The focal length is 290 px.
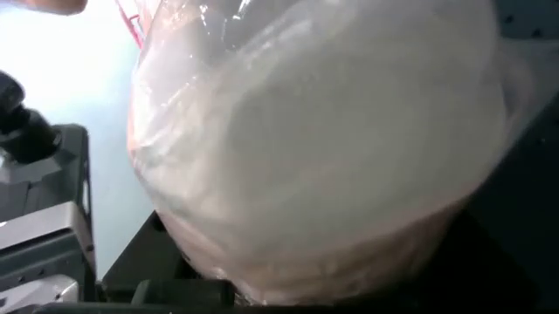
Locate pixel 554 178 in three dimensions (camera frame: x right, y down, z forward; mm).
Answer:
(214, 17, 219)

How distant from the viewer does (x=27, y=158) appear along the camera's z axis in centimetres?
48.2

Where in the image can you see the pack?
(323, 148)

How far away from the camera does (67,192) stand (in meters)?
0.461

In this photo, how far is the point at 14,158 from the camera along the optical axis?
47.8cm

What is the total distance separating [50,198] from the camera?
0.451 m

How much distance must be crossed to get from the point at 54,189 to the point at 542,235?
0.613 m

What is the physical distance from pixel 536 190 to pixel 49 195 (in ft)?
2.019

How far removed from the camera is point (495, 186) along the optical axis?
230 mm

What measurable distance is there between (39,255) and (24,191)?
12.4 cm

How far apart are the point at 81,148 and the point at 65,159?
3.4 centimetres

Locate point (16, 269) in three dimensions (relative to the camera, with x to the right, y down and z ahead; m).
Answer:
(-0.365, 0.158, 0.396)

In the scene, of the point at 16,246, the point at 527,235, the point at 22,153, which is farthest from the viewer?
the point at 22,153

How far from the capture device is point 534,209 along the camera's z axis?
21.3 cm

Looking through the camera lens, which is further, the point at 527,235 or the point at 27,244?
the point at 27,244

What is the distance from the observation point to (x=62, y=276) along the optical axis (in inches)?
15.18

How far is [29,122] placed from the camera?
0.466 metres

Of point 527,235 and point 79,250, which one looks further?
point 79,250
